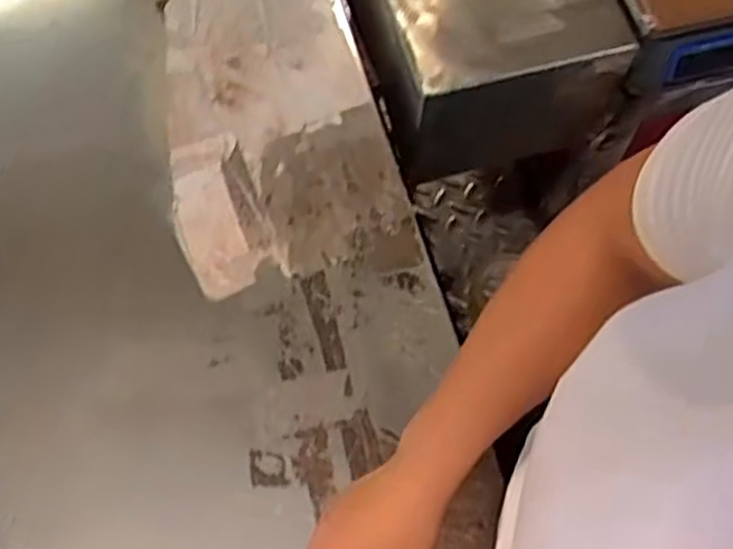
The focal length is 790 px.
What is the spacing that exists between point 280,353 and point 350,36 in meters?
0.35

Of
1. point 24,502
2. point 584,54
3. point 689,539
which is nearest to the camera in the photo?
point 689,539

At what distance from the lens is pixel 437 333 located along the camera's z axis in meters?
0.67

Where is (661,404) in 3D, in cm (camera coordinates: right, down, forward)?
(10.4, 4.7, 28.5)

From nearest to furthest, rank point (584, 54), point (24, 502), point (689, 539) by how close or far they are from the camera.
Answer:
point (689, 539) → point (24, 502) → point (584, 54)

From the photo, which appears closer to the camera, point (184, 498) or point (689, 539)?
point (689, 539)

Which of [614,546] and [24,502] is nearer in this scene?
[614,546]

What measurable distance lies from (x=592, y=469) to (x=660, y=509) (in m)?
0.03

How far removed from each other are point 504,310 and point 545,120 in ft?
1.20

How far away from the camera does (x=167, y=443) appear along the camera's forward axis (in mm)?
612

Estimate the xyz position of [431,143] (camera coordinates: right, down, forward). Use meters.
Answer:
(0.058, -0.120, 0.747)

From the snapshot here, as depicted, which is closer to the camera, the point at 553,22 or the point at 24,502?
the point at 24,502

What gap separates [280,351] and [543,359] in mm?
263

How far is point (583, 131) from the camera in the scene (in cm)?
83.1

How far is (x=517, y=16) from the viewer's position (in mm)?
728

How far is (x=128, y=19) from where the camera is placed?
2.528 feet

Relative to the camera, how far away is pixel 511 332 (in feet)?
1.54

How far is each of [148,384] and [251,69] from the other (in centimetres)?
33.2

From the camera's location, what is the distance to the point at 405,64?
0.74 m

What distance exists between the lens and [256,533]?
597 mm

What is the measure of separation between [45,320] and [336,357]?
0.25 meters

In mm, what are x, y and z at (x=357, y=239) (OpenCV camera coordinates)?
(-10, -30, 704)

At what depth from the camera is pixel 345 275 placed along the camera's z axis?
689mm
